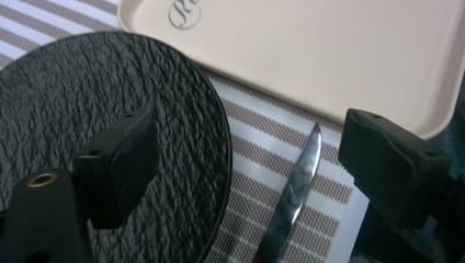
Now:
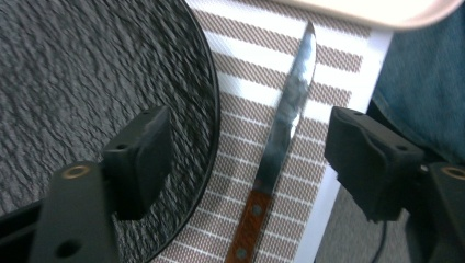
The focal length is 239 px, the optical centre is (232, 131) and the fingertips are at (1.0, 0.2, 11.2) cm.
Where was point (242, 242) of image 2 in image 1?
out of view
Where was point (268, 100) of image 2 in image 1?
[274, 184]
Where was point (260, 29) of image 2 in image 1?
[274, 121]
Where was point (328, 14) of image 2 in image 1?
[333, 120]
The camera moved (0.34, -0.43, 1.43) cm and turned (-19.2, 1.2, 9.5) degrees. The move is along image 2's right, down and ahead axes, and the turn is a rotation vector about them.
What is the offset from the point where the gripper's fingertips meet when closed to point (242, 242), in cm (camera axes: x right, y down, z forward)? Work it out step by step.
In image 1: out of view, so can't triangulate
Depth: about 14.2 cm
Right of the camera = (x - centre x) * depth / focal length = (242 - 232) * 14.2 / 239 = 0.6 cm
Down from the camera = (y - centre y) * depth / focal length = (242 - 131) * 14.2 / 239 = 6.6 cm
Offset = (right, down, depth) - fingertips = (0.6, 6.6, 14.2) - (1.0, 0.2, 11.2) = (-0.4, 6.4, 3.0) cm
Between the fingers? no
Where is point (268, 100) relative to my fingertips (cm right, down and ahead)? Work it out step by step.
In image 1: (274, 184)
Lens distortion: small
With the camera's turn undone = (274, 184) rotated by (19.2, -1.2, -9.5) degrees = (270, 96)
Parallax in y = 96 - 100 = -4 px, too small to triangulate
Depth: about 14.7 cm
Right of the camera = (x - centre x) * depth / focal length = (268 - 232) * 14.7 / 239 = 2.2 cm
Down from the camera = (y - centre y) * depth / focal length = (100 - 131) * 14.7 / 239 = -1.9 cm
Offset = (right, down, depth) - fingertips = (2.2, -1.9, 14.7) - (1.0, 0.2, 11.2) = (1.2, -2.1, 3.5) cm
Between the fingers? no
